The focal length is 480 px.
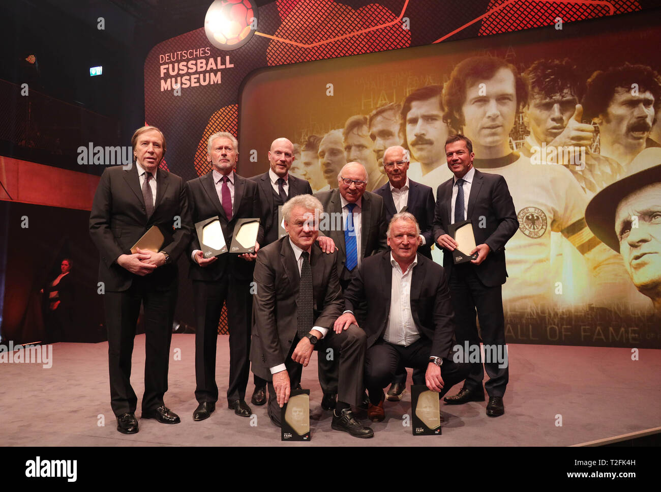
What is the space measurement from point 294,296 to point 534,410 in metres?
1.72

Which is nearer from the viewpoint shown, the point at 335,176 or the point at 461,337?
the point at 461,337

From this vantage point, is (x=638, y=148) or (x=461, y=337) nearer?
(x=461, y=337)

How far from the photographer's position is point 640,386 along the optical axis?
11.7 ft

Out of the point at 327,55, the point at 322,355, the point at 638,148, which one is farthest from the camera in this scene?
the point at 327,55

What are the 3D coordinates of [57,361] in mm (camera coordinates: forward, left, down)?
(4738, 2721, 1151)

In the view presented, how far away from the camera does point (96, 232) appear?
9.16 feet

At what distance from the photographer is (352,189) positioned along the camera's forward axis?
3.13 metres

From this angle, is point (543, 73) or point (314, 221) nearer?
point (314, 221)

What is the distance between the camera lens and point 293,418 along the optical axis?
8.27 ft

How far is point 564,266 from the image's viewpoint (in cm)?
520

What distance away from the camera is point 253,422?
286 cm

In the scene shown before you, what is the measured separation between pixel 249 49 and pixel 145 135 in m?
3.68

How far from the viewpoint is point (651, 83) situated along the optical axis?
4.88 m

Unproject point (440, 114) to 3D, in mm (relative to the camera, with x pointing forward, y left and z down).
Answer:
(5570, -1285, -1544)

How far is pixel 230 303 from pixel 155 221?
714 millimetres

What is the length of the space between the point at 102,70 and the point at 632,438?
669cm

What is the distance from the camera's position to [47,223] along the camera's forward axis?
17.9 feet

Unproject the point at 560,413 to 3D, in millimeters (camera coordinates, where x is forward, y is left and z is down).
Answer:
(2977, -1438, 1051)

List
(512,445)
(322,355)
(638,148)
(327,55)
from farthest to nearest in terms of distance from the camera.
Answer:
1. (327,55)
2. (638,148)
3. (322,355)
4. (512,445)

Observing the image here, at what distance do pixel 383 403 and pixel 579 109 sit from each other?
3931 millimetres

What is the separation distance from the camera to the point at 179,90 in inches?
249

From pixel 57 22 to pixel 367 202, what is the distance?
4.90 metres
